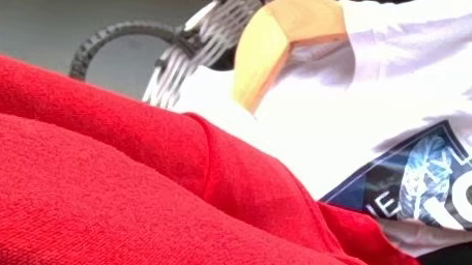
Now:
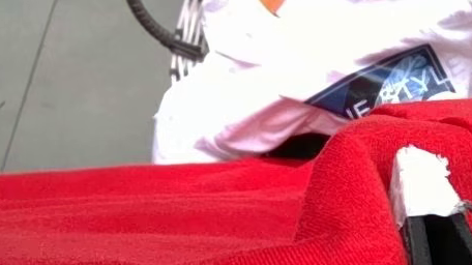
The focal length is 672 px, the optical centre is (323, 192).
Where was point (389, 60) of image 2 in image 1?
[405, 144]
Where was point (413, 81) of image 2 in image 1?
[434, 164]
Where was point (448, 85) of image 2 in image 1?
out of view
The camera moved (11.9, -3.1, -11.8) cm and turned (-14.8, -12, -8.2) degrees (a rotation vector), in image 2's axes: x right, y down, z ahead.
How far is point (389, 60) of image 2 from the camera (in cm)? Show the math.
Match in image 1: (405, 144)
Lens distortion: small
Corrected for the turn = (405, 144) rotated by (14.8, 12, 8.2) degrees = (583, -21)
Shift in x = 583 - 389 = 194 px
Pixels from centre = 583 - 323 = 260 px
Depth = (focal length · move right - pixels from centre · move ahead) / shift = (672 · 11.9 - 260 · (-11.8)) / 194 = (7996.8 - (-3068)) / 194 = 11064.8 / 194 = 57.0 cm
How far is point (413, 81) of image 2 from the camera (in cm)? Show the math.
Match in image 1: (434, 164)
Lens distortion: small
Corrected for the turn = (434, 164) rotated by (14.8, 12, 8.2) degrees = (612, 6)
Shift in x = 612 - 413 = 199 px
Pixels from centre = 612 - 323 = 289 px
Depth = (focal length · move right - pixels from centre · move ahead) / shift = (672 · 11.9 - 289 · (-11.8)) / 199 = (7996.8 - (-3410.2)) / 199 = 11407 / 199 = 57.3 cm
